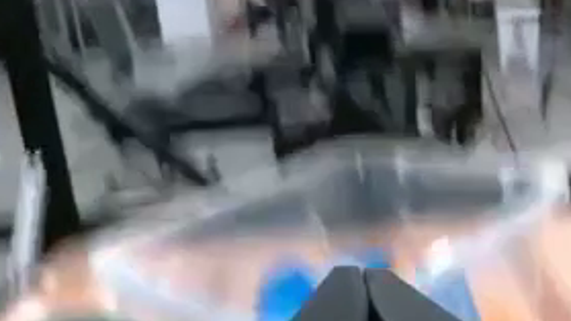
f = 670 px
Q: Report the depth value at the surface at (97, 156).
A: Roughly 84.1 cm.
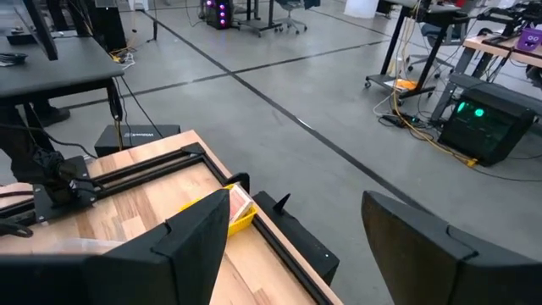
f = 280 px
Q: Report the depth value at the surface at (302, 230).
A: Roughly 112.0 cm.
